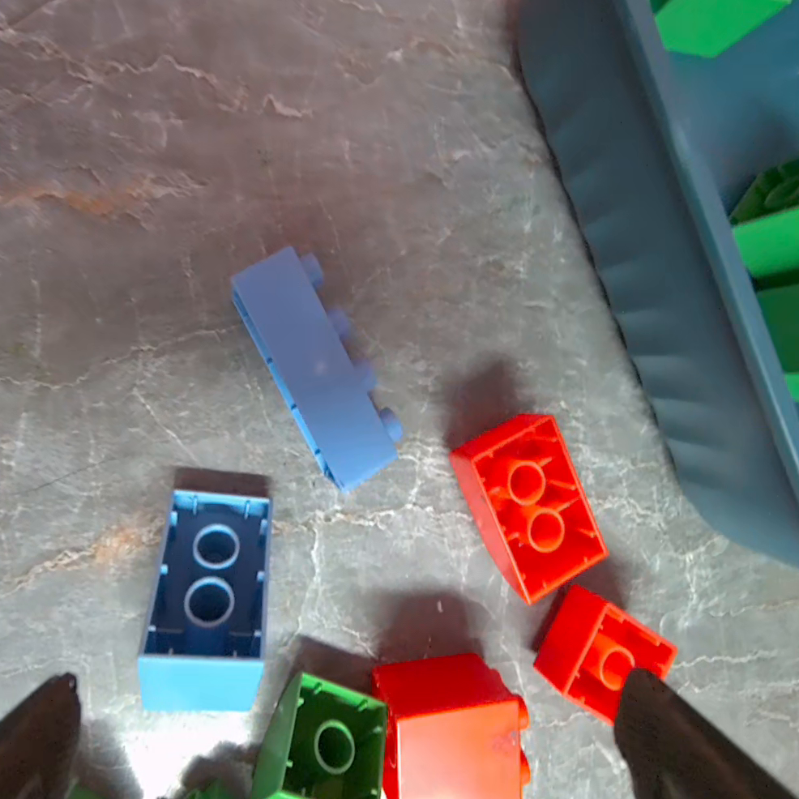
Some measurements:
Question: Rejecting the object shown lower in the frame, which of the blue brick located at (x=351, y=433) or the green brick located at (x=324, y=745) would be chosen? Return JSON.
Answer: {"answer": "the blue brick"}

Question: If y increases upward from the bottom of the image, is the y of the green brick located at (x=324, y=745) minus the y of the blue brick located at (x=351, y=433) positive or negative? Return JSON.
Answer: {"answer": "negative"}

